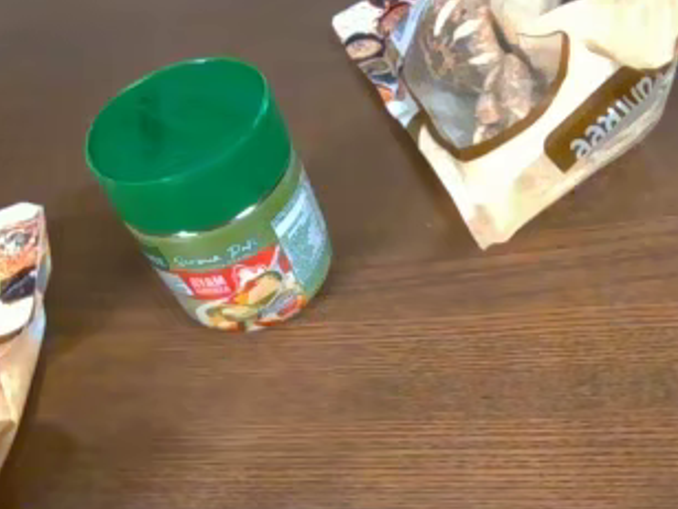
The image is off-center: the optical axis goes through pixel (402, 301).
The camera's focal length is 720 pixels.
**how far is the green-lidded jar from the camera along each axis (x right, y down, z forward)? give three numbers in cm.**
[-6.8, -4.7, 23.0]

